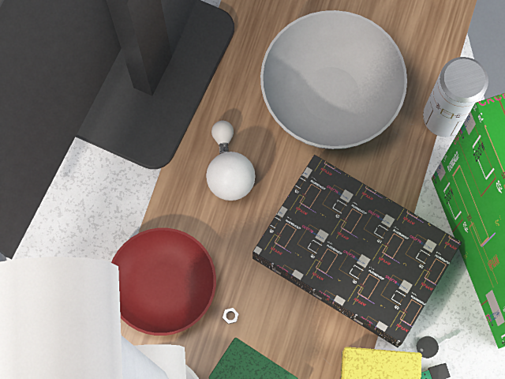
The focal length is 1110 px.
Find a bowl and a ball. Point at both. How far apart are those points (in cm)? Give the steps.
Bowl: at (164, 281), depth ≈ 128.5 cm
Ball: at (230, 176), depth ≈ 126.3 cm
Gap in the image plane ≈ 14.3 cm
Depth gap = 128.5 − 126.3 = 2.2 cm
Straight-line distance = √(gap in the image plane² + depth gap²) = √(14.3² + 2.2²) = 14.5 cm
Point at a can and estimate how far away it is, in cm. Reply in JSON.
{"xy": [454, 95], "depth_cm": 120.4}
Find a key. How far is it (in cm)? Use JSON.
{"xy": [432, 344], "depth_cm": 126.8}
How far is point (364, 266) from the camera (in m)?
1.248
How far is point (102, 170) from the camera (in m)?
1.324
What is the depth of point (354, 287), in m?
1.242
